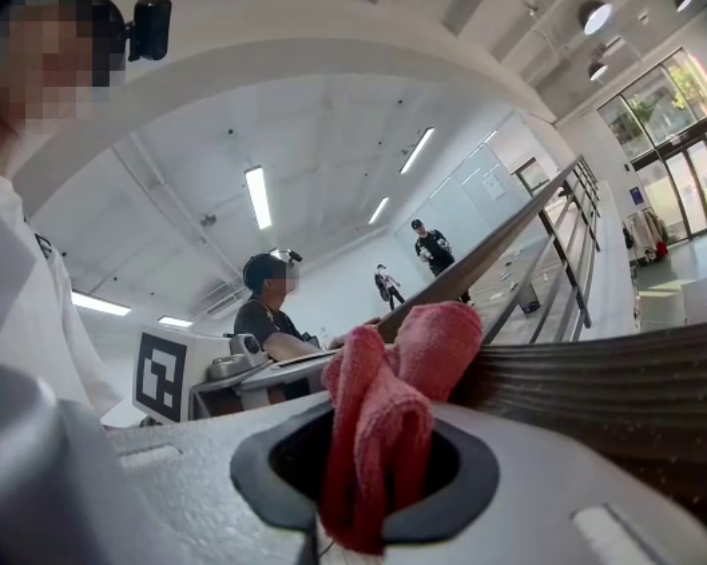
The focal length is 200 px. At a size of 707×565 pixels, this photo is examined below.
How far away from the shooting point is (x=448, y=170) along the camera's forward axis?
4158 millimetres

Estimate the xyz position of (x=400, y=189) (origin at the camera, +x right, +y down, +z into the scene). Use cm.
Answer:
(132.1, -272.8, 548.2)

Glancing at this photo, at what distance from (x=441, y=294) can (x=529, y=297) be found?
1.863 meters

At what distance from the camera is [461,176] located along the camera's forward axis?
395.8 centimetres

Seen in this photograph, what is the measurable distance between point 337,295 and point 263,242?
2.277 meters

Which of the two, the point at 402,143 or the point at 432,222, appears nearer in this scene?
the point at 402,143

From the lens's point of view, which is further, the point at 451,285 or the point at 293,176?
the point at 293,176

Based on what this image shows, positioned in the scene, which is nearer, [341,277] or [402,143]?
[402,143]

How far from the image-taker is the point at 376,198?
19.339 ft

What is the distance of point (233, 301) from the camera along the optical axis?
4698 mm

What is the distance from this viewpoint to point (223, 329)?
4633 mm

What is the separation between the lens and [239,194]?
298.9 centimetres

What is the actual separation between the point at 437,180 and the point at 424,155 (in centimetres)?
71.5

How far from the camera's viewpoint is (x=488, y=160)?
3.287m

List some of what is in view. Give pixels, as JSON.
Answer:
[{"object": "cloth", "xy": [382, 424]}, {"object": "rail", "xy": [631, 365]}]

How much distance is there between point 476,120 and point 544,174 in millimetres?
3591

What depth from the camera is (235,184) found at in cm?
277.6

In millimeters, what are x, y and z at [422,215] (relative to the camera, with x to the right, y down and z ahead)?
(1934, -1903, 5354)
